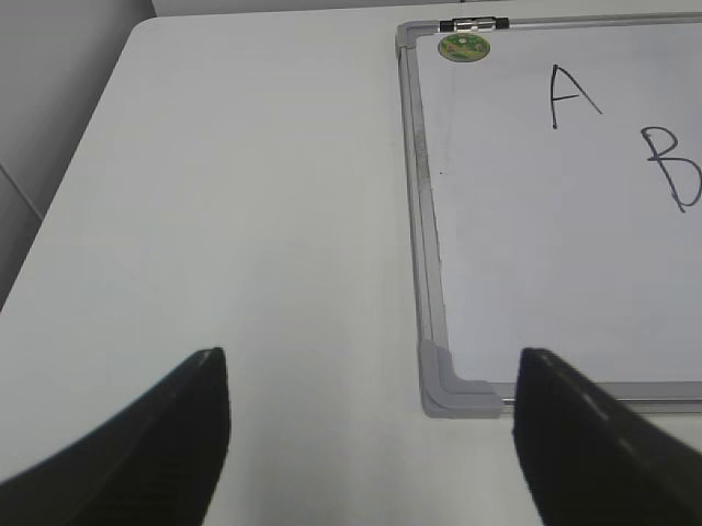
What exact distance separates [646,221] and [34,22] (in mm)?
585

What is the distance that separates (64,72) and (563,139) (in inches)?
19.96

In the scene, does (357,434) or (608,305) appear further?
(608,305)

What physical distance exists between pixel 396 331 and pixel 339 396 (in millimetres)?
62

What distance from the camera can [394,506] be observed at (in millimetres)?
312

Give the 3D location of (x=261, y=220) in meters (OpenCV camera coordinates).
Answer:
(-0.075, -0.020, 0.451)

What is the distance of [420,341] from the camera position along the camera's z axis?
14.67 inches

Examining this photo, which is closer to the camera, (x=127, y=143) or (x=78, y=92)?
(x=127, y=143)

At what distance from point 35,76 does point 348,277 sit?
0.378 metres

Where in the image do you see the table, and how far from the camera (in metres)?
[241, 197], 0.469 metres

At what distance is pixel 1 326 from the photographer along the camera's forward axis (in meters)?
0.398

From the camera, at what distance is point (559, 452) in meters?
0.096

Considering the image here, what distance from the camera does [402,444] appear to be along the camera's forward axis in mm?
333

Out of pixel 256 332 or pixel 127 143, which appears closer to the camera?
pixel 256 332

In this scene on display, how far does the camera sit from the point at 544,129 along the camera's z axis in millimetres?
500

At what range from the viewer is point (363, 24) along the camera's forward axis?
0.633m

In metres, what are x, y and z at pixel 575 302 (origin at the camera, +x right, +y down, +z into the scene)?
(0.159, 0.041, 0.386)

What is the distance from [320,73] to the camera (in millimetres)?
575
